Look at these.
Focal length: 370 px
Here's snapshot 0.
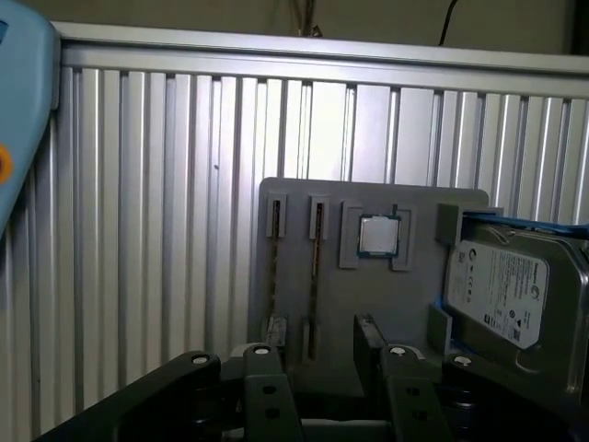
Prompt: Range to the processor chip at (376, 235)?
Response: approximately 31 cm

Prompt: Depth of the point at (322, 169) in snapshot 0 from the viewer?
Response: approximately 32 cm

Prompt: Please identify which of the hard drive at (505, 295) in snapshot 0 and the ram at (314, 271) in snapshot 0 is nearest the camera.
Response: the hard drive

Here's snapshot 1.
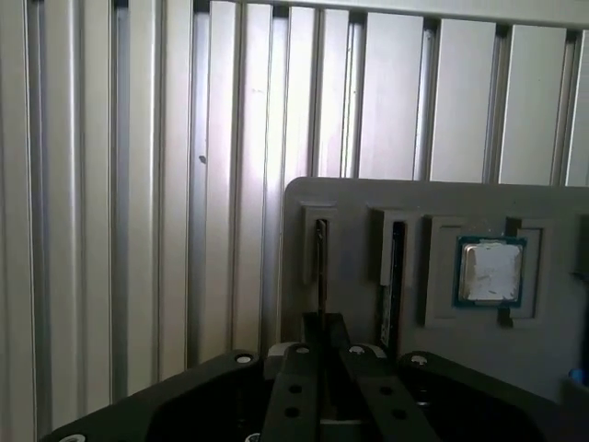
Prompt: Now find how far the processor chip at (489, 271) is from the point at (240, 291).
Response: approximately 13 cm

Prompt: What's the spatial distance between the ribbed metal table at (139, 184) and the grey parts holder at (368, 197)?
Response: approximately 12 cm

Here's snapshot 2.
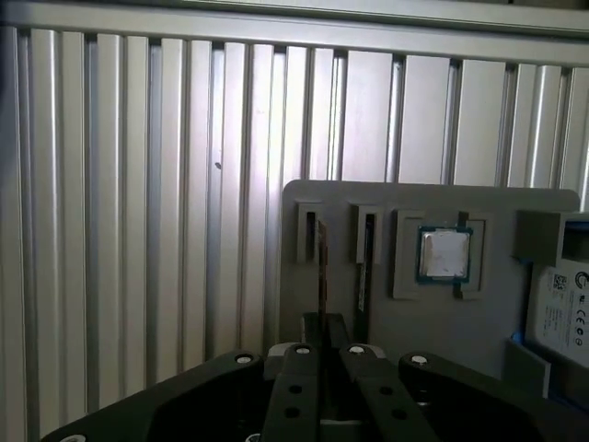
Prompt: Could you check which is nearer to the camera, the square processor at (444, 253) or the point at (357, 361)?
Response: the point at (357, 361)

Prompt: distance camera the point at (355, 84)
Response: approximately 24 cm

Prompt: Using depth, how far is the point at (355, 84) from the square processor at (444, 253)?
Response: approximately 12 cm

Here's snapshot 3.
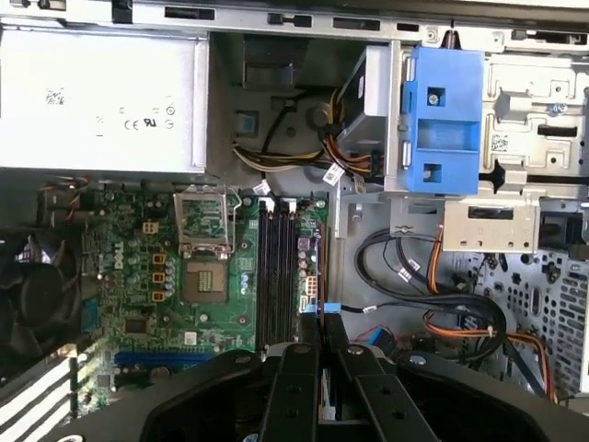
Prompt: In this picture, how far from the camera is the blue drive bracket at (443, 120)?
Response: approximately 21 cm

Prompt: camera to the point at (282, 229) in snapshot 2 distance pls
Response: approximately 24 cm

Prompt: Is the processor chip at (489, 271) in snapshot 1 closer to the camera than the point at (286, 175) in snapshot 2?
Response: yep

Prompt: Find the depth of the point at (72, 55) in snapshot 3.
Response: approximately 20 cm

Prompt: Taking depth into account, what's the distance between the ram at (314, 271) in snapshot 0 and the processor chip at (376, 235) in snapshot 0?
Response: approximately 6 cm

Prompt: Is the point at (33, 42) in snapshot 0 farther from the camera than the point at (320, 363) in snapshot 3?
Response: yep

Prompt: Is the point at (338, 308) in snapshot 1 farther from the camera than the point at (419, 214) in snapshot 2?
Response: nope

